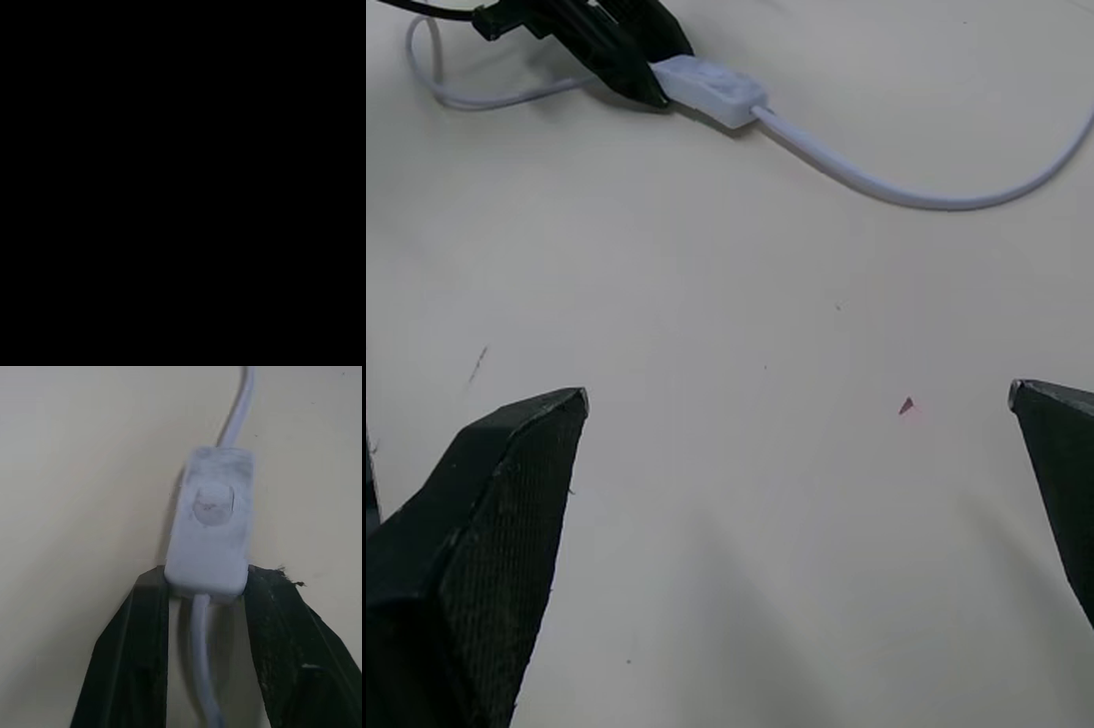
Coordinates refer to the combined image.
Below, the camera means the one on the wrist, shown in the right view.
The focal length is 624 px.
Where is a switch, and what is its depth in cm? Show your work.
Pixel: (710, 85)
Endpoints: (697, 111), (720, 65)
Size in the image = √((720 - 697)² + (111 - 65)²) = 51 px
Physical size ≈ 2.6 cm
Distance = focal length · physical size / size in the image = 624 · 2.6 / 51 = 31.8 cm
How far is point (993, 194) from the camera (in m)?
0.26
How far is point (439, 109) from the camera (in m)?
0.32
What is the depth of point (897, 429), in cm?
19.6
